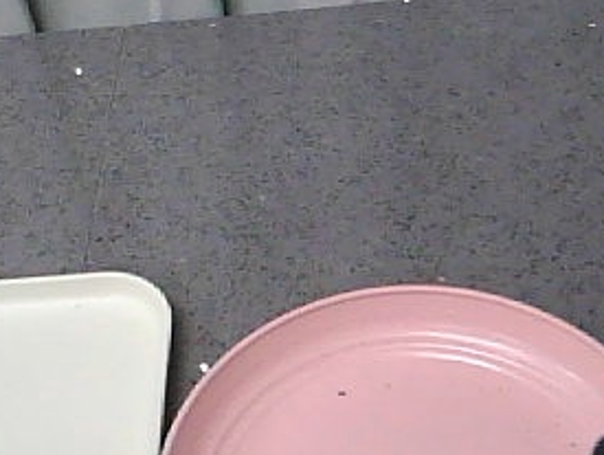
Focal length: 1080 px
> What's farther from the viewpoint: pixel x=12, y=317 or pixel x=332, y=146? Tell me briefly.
I think pixel x=332, y=146.
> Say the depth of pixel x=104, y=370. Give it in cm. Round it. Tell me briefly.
The depth is 49 centimeters.
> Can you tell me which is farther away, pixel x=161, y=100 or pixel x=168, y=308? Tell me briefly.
Pixel x=161, y=100 is more distant.
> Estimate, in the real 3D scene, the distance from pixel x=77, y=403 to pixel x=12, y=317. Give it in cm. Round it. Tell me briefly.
approx 7 centimeters
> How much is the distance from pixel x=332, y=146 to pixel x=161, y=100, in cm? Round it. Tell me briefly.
Approximately 12 centimeters.
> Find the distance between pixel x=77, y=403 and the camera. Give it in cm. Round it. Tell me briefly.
Roughly 47 centimeters.
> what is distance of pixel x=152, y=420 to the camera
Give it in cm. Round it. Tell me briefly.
45 centimeters from the camera.
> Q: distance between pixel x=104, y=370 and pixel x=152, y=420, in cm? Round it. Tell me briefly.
Looks like 5 centimeters.
